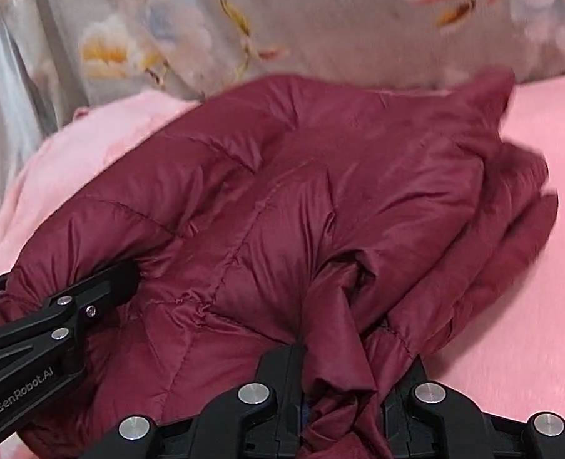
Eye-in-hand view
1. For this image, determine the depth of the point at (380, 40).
about 44.2 centimetres
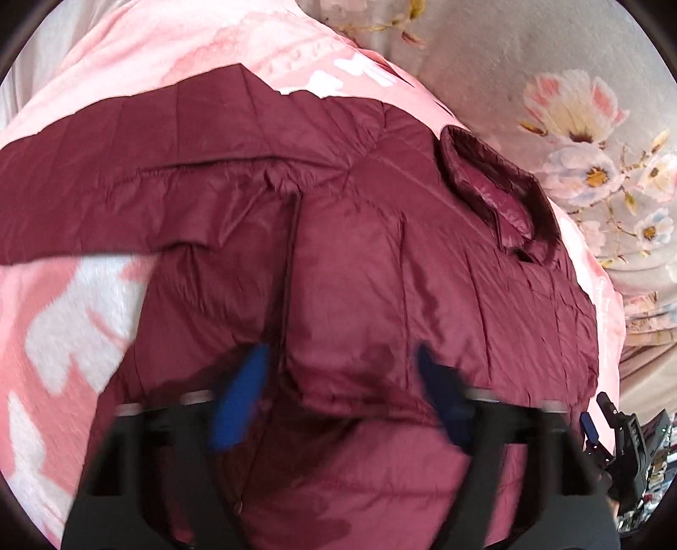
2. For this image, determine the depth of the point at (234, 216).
about 13.9 centimetres
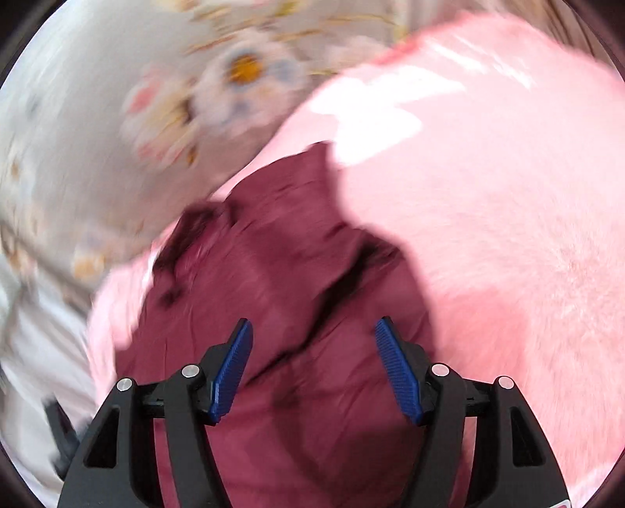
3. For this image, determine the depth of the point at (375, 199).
about 21.5 centimetres
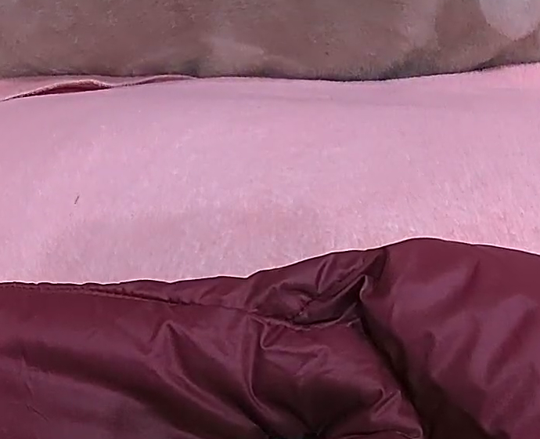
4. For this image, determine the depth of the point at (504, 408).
about 8.8 centimetres
